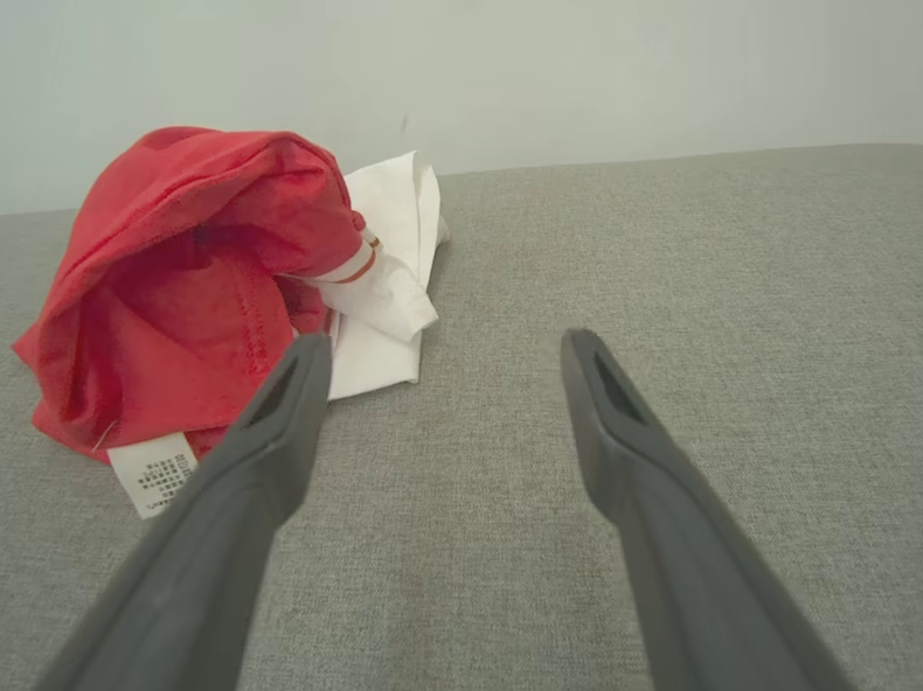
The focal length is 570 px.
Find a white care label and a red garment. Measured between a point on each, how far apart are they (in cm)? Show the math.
White care label: pixel (152, 462), depth ≈ 19.5 cm
Red garment: pixel (219, 215), depth ≈ 19.1 cm
Gap in the image plane ≈ 8.8 cm
Depth gap = 19.5 − 19.1 = 0.4 cm
Total distance = √(gap in the image plane² + depth gap²) = √(8.8² + 0.4²) = 8.8 cm
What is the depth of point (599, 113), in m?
0.577
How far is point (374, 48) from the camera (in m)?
0.557
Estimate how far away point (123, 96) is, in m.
0.602
